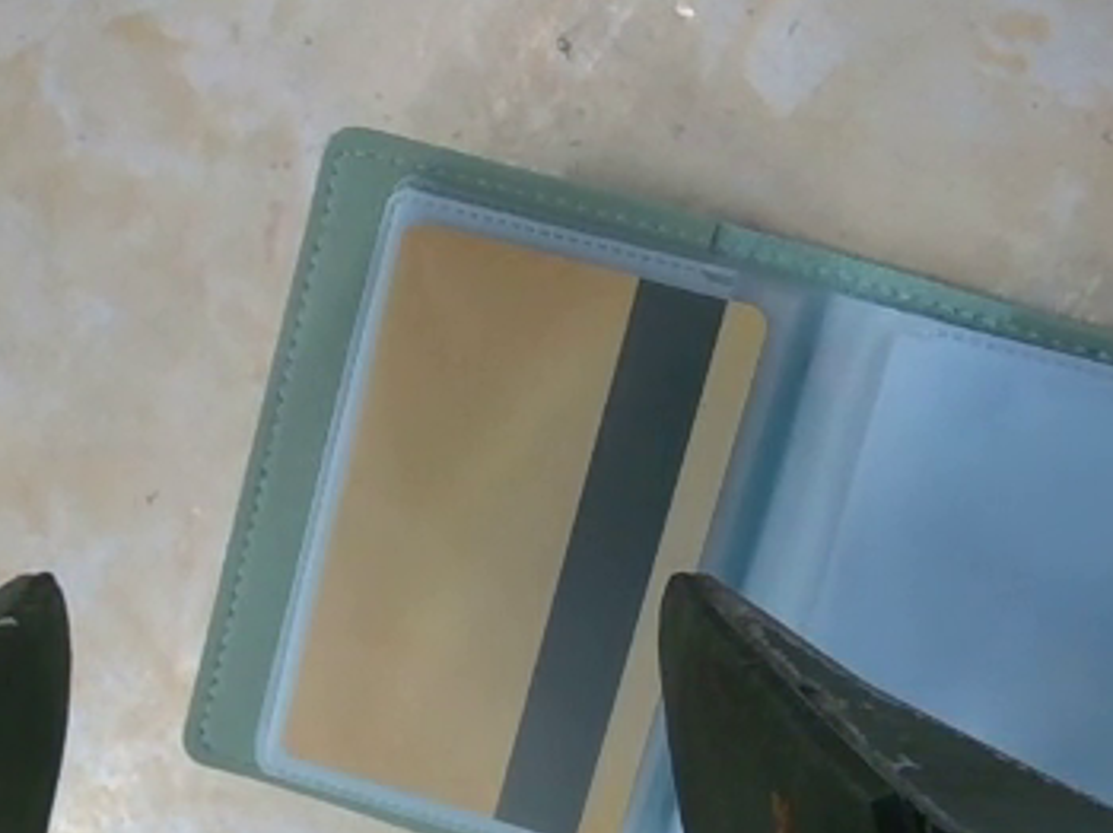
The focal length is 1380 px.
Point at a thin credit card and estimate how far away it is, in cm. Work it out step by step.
Location: (554, 370)
Edge pixels: (432, 803), (585, 261)
Size in pixels = √((585 − 432)² + (803 − 261)²) = 563 px
Actual size ≈ 8.6 cm
Distance from the camera = focal length × actual size ÷ size in pixels = 1380 × 8.6 ÷ 563 = 21.1 cm
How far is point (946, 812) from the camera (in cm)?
8.4
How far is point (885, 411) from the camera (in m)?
0.185
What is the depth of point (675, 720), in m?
0.141
